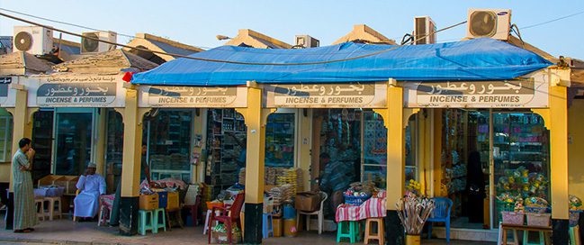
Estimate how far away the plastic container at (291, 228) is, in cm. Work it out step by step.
Edge pixels: (290, 218), (290, 236)
Physical span: about 35.2 cm
Span in the image = 236 - 218 = 18 px
Focal length: about 570 px
Distance from the camera = focal length * physical span / span in the image = 570 * 35.2 / 18 = 1114.7 cm
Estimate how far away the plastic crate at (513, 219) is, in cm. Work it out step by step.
Edge pixels: (501, 217), (524, 219)
Physical span: about 37.7 cm
Span in the image = sqrt((524 - 501)^2 + (219 - 217)^2) = 23 px
Distance from the camera = focal length * physical span / span in the image = 570 * 37.7 / 23 = 934.3 cm
